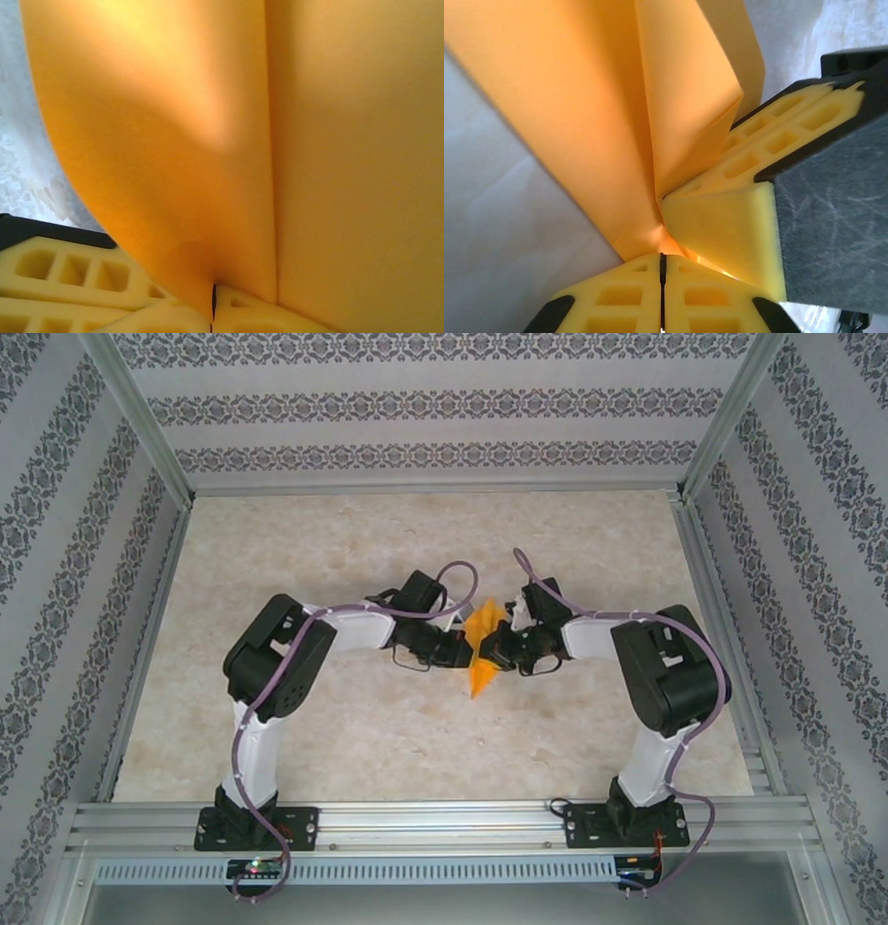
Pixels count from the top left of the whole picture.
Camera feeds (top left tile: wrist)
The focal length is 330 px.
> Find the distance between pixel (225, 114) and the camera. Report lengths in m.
Roughly 0.061 m.
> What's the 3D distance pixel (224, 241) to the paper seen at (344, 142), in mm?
Roughly 35 mm.
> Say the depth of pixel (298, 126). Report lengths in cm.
Roughly 5.8 cm.
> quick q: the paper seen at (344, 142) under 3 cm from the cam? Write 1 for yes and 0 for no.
0
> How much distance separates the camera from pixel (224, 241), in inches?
Roughly 2.9 in.
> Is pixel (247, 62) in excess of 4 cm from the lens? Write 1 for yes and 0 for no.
1
